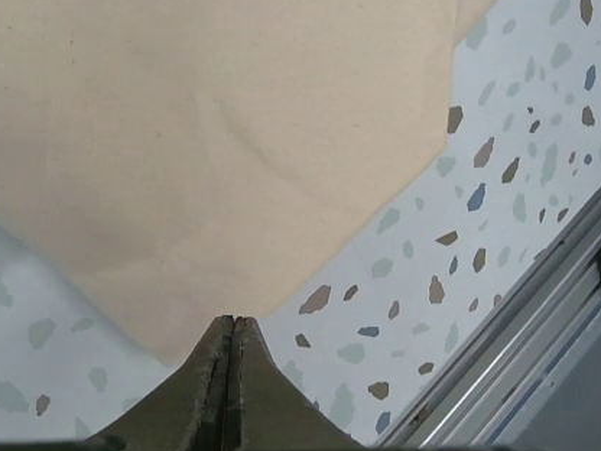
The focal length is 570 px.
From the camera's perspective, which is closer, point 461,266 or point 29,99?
point 29,99

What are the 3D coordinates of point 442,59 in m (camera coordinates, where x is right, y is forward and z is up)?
(0.053, 0.216, 0.063)

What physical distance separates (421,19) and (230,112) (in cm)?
8.2

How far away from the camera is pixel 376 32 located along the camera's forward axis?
0.201 metres

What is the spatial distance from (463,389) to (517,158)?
0.158 meters

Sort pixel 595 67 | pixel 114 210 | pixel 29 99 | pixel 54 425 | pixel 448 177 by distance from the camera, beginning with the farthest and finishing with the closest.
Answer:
pixel 595 67, pixel 448 177, pixel 54 425, pixel 114 210, pixel 29 99

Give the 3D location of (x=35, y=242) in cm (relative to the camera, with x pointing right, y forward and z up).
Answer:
(-8.6, 17.7, -0.5)

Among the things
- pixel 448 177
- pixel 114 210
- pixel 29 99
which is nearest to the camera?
pixel 29 99

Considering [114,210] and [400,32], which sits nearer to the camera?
[114,210]

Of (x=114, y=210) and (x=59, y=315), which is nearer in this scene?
(x=114, y=210)

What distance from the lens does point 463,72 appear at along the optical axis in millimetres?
304

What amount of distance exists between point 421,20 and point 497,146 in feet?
0.492

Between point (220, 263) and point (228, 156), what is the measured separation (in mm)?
38

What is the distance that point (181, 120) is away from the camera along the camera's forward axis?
17.3cm

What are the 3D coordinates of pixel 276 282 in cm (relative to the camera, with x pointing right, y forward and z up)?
(-0.9, 21.0, -2.1)

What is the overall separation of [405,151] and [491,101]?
0.133 meters

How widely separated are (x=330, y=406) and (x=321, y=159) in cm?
16.7

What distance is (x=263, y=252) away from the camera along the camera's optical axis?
0.202 m

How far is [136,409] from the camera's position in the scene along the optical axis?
0.086 meters

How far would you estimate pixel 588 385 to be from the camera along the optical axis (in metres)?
0.492

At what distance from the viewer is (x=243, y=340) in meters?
0.122

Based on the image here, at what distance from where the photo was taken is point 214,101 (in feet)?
0.576

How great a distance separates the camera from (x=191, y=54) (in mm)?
168
